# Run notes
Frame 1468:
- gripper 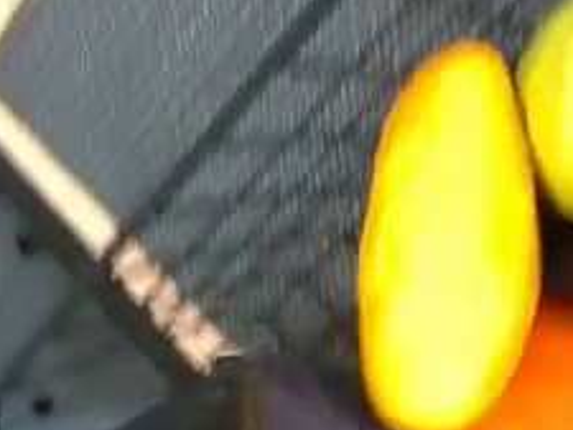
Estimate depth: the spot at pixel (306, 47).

Roughly 32.8 cm.

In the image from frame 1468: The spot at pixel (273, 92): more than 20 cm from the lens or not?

Yes.

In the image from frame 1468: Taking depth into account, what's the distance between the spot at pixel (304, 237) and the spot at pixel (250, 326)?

Roughly 5.2 cm.

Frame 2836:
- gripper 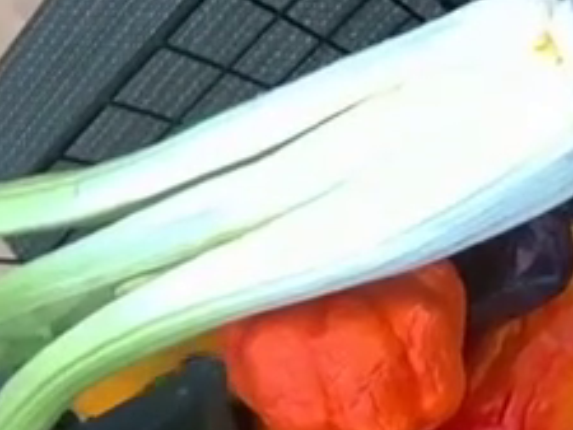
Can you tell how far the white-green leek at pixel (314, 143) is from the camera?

Roughly 21.4 cm.

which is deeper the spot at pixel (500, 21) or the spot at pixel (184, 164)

The spot at pixel (184, 164).

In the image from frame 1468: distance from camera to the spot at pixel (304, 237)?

Roughly 35.0 cm.

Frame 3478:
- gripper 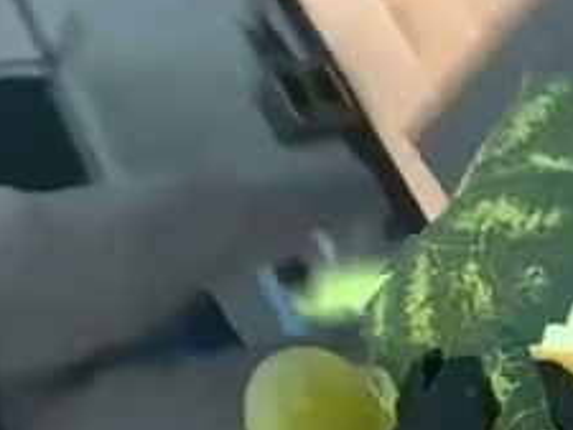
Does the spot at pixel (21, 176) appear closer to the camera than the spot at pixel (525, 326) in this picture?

No.

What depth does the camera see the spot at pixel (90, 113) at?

Roughly 253.2 cm.

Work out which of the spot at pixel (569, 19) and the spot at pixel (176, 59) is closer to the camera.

The spot at pixel (569, 19).

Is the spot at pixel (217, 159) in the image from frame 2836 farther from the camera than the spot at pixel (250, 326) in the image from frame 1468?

No.

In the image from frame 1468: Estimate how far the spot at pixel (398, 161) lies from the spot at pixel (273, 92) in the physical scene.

Roughly 12.7 cm.

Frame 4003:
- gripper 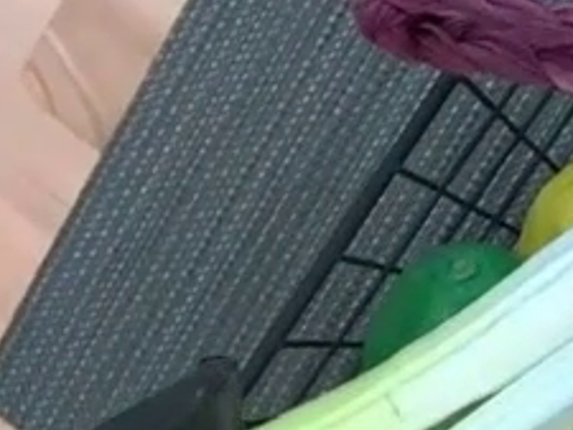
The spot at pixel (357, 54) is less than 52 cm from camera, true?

Yes.

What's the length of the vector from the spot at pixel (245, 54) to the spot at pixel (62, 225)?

Roughly 11.4 cm.

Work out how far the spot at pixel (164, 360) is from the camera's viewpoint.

Roughly 37.1 cm.

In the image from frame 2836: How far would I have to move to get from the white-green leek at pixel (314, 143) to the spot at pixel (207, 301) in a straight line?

Roughly 5.3 cm.

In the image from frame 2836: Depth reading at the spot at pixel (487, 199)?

Roughly 18.7 cm.

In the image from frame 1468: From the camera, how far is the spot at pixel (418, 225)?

Roughly 21.7 cm.

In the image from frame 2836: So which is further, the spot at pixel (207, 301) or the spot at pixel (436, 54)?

The spot at pixel (207, 301).

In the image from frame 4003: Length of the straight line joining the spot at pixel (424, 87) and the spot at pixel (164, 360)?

Roughly 16.2 cm.

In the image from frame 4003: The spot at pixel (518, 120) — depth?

Roughly 32.0 cm.

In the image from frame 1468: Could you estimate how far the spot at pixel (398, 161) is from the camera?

Roughly 22.2 cm.

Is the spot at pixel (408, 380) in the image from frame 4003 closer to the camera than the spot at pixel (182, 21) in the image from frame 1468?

Yes.

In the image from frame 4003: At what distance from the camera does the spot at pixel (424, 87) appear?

Roughly 33.4 cm.

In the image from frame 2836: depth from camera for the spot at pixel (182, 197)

Roughly 23.5 cm.

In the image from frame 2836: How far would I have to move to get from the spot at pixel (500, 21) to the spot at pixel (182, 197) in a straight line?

Roughly 9.9 cm.

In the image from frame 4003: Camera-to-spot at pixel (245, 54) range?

Roughly 36.4 cm.

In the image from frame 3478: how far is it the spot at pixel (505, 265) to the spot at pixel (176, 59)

Roughly 206.8 cm.

